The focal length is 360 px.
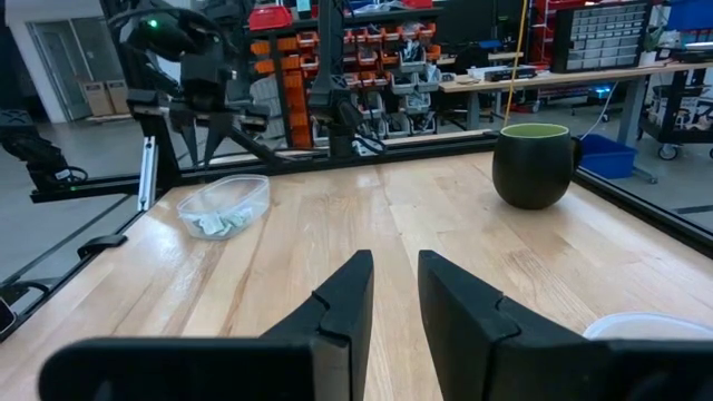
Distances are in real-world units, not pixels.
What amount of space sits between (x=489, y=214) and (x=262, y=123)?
1.156ft

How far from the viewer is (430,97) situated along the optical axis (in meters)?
2.44

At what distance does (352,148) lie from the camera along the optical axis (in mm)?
750

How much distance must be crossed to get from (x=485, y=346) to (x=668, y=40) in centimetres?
358.1

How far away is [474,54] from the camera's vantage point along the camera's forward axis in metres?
3.39

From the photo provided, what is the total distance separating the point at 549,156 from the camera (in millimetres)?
456

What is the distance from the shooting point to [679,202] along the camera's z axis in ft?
7.53

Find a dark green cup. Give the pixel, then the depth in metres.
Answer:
(534, 166), 0.461 metres

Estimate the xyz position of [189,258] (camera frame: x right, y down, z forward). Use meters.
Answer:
(-0.217, 0.072, 0.466)

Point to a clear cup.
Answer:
(224,206)

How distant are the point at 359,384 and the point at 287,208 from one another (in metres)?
0.52

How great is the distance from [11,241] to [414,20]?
10.419 ft

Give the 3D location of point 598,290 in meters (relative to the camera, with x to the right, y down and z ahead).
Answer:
(0.229, 0.083, 0.341)

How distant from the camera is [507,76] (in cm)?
254.0

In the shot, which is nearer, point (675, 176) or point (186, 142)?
point (186, 142)

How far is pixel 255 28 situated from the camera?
2406 mm

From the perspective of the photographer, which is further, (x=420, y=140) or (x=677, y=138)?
(x=677, y=138)

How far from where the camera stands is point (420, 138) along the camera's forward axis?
2.765ft

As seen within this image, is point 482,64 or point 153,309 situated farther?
point 482,64
